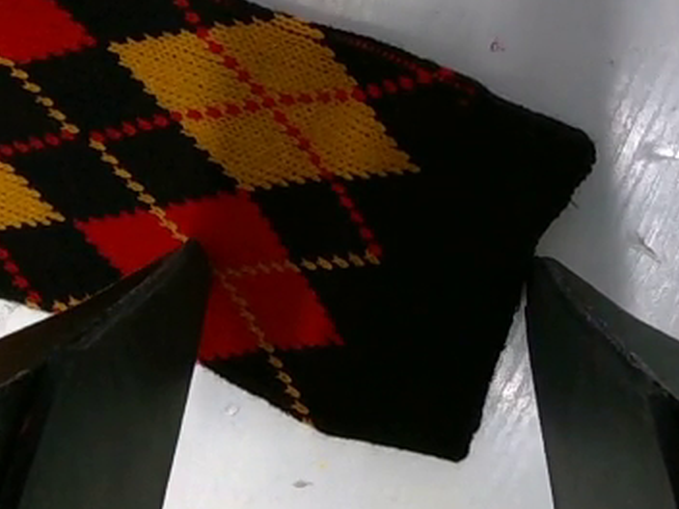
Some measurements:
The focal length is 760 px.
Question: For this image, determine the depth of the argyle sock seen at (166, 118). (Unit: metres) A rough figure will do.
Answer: 0.14 m.

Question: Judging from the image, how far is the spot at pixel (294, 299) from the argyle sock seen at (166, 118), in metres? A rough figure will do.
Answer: 0.04 m.

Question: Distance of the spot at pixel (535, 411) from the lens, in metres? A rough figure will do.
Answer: 0.16 m.

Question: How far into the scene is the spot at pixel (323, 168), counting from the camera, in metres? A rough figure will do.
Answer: 0.14 m.

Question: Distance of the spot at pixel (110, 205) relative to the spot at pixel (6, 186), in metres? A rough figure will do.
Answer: 0.02 m.

